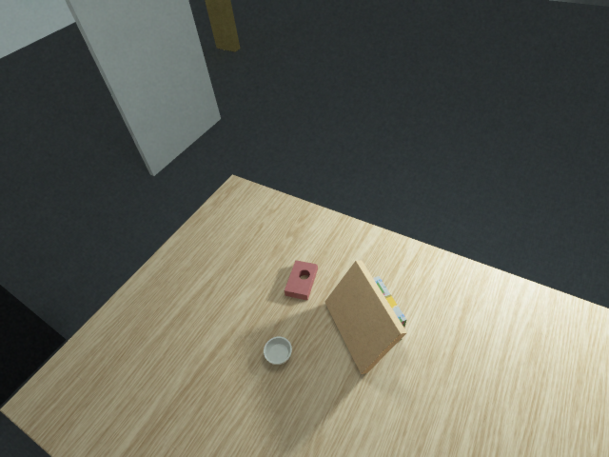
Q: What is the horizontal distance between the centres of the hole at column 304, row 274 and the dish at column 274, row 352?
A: 17.6 centimeters.
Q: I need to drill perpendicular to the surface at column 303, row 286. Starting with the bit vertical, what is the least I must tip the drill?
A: 0°.
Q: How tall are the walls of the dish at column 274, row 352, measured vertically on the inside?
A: 1.4 centimeters.
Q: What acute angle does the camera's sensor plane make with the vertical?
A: 49°.
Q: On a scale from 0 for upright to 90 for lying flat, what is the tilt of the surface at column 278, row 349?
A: 89°.
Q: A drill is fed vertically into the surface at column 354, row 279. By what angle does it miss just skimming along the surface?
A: 33°.
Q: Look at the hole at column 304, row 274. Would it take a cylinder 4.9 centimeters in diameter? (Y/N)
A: N.
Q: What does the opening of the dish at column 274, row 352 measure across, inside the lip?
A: 4.9 centimeters.
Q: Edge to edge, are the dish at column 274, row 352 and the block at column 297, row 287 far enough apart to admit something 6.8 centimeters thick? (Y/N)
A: Y.
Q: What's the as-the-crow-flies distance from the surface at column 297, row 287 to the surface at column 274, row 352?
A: 14.5 centimeters.
